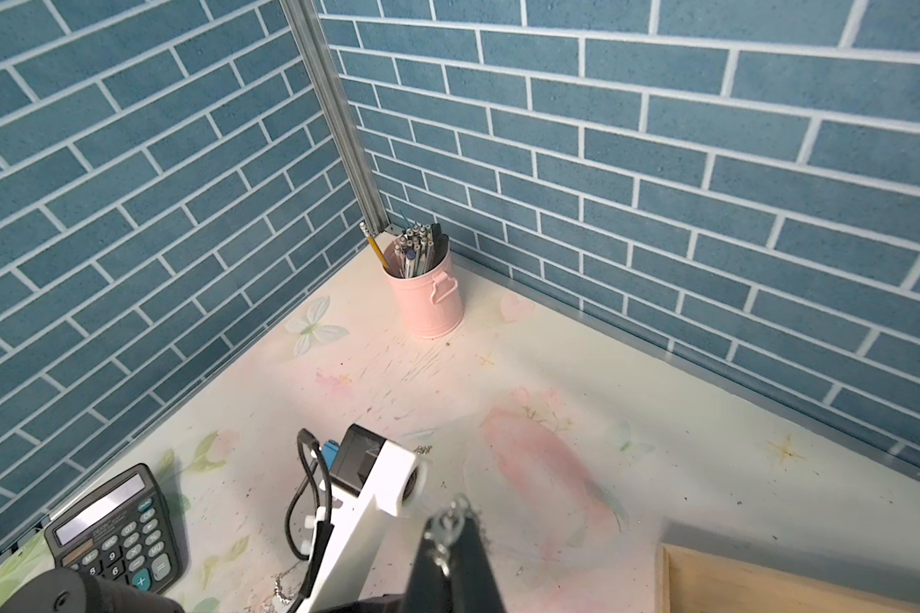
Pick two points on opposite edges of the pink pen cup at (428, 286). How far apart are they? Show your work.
Real size ≈ 8.5 cm
Edges: (394, 294), (456, 280)
Apparent size = √((456 - 394)² + (294 - 280)²) = 64 px
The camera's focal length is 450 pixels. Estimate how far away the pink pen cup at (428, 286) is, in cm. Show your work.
Distance = focal length · real size / apparent size = 450 · 8.5 / 64 = 59.8 cm
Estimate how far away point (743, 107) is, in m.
0.353
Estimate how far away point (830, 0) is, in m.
0.284
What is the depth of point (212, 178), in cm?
64.5
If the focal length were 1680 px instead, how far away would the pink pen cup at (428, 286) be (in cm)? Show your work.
Distance = focal length · real size / apparent size = 1680 · 8.5 / 64 = 223.1 cm
